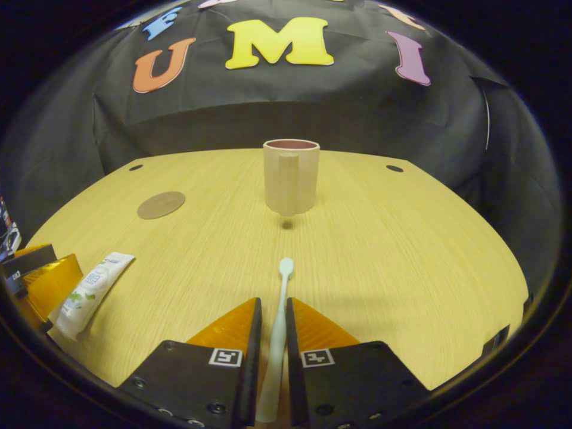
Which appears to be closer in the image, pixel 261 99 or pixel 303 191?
pixel 303 191

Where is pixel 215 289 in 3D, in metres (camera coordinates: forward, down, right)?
(0.154, 0.078, -0.064)

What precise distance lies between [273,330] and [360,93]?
66.0 centimetres

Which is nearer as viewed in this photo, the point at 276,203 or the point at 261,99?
the point at 276,203

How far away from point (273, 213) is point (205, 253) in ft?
0.366

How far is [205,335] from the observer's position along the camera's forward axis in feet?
0.264

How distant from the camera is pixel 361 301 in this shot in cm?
14.5

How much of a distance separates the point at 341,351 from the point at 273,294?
3.93 inches

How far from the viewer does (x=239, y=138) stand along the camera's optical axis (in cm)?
56.4

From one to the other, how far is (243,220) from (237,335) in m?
0.179

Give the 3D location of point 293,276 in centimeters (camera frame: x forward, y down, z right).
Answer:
(17.2, 6.7, 0.8)

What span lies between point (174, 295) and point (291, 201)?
168 millimetres

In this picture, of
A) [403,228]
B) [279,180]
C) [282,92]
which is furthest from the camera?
[282,92]

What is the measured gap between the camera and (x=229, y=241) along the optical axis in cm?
21.2

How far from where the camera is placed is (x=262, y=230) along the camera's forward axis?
23.2cm

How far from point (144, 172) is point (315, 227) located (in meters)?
0.516

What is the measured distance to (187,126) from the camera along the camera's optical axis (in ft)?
1.702

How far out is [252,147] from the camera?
587 mm

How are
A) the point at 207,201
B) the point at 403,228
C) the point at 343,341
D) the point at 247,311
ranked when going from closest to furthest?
the point at 343,341, the point at 247,311, the point at 403,228, the point at 207,201

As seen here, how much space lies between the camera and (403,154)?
559 mm

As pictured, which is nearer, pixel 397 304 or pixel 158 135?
pixel 397 304

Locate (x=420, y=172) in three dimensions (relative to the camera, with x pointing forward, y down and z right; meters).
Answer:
(0.471, -0.151, 0.420)

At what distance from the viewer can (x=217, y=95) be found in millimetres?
464
